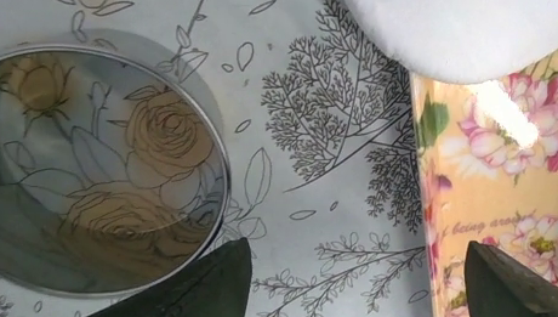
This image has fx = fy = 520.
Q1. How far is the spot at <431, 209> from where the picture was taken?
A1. 17.0 cm

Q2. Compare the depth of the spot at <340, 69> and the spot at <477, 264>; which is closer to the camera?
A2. the spot at <477, 264>

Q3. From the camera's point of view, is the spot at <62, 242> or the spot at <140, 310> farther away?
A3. the spot at <62, 242>

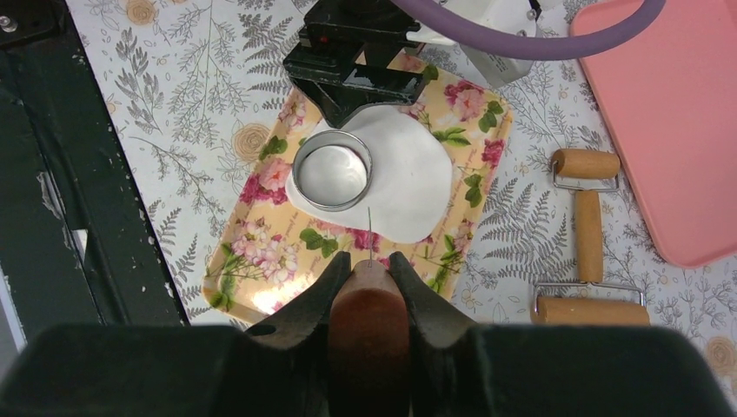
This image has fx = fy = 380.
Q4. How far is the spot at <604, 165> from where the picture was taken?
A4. 37.2 cm

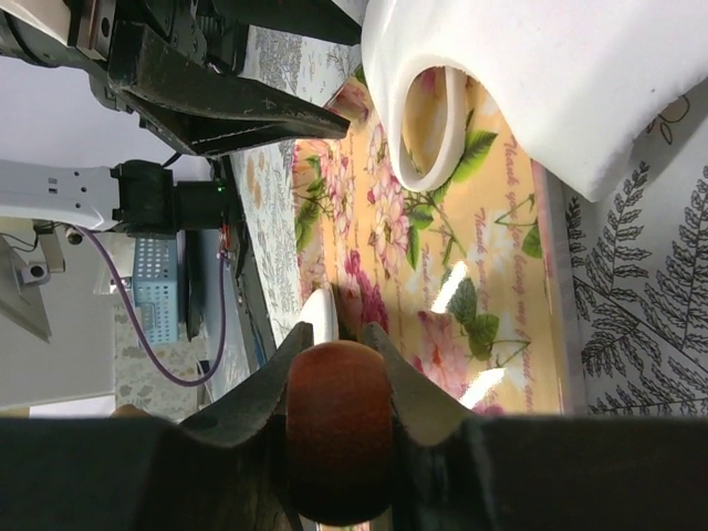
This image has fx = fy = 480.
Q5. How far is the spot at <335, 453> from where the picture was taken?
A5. 8.9 cm

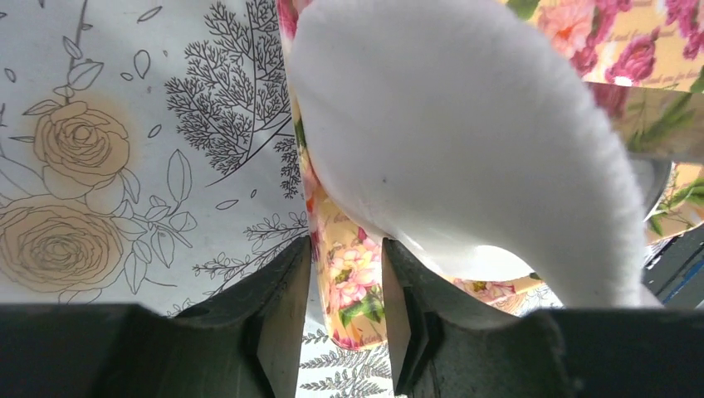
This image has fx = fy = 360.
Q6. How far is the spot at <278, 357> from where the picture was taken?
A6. 8.2 cm

